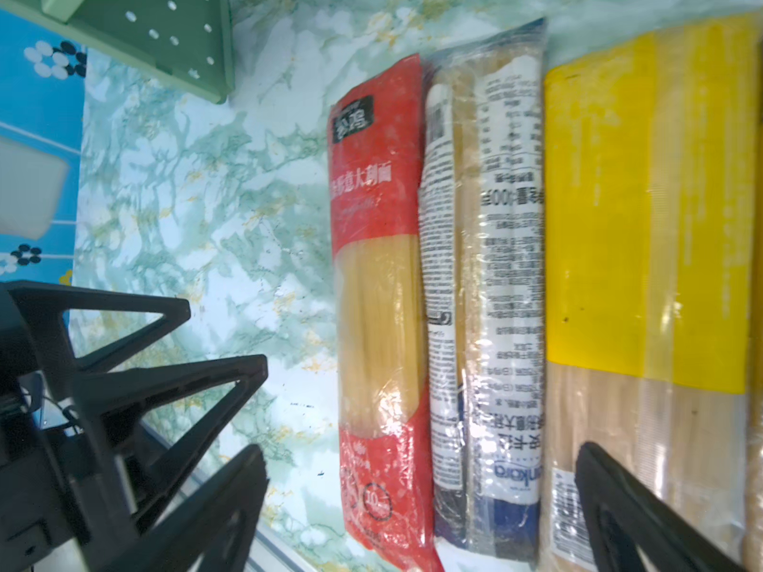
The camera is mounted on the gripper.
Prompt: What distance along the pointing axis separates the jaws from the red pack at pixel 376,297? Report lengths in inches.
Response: 3.9 inches.

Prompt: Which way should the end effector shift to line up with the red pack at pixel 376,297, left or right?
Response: Left.

